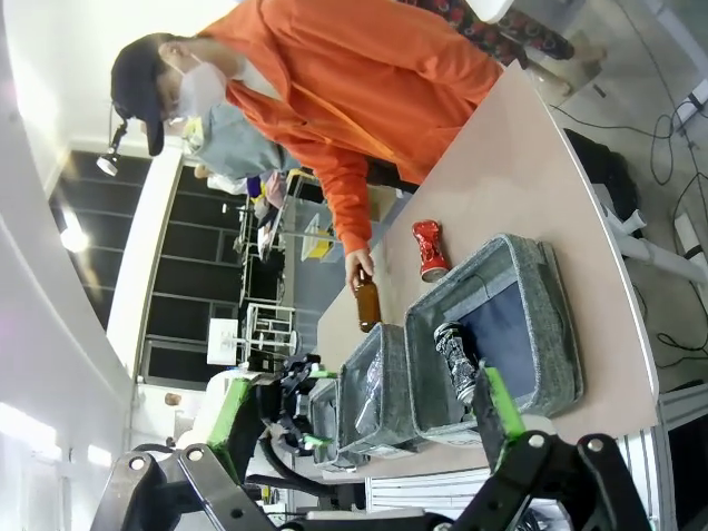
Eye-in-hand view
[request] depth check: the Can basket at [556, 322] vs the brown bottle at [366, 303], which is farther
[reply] the brown bottle
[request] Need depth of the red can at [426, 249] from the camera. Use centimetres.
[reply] 74.6 cm
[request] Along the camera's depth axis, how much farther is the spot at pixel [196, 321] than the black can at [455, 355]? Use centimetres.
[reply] 519.2 cm
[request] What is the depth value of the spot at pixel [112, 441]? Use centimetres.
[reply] 390.2 cm
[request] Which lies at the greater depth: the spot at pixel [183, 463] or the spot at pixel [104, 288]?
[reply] the spot at pixel [104, 288]
